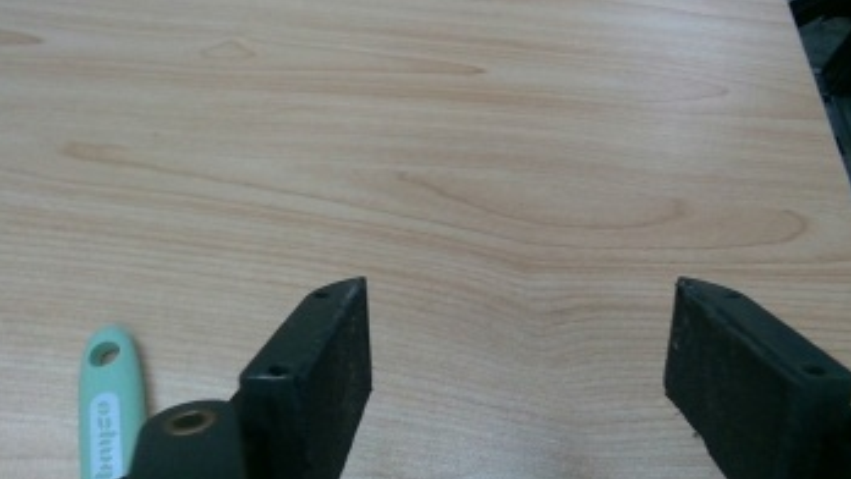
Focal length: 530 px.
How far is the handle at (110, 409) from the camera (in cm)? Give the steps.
Real span ~ 1.6 cm
Opposite edges: (79, 409), (145, 409)
Span in pixels = 145 - 79 = 66 px
Distance from the camera = focal length * real span / span in pixels = 530 * 1.6 / 66 = 12.8 cm
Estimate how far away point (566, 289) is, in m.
0.167
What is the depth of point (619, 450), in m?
0.144
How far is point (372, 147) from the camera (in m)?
0.191
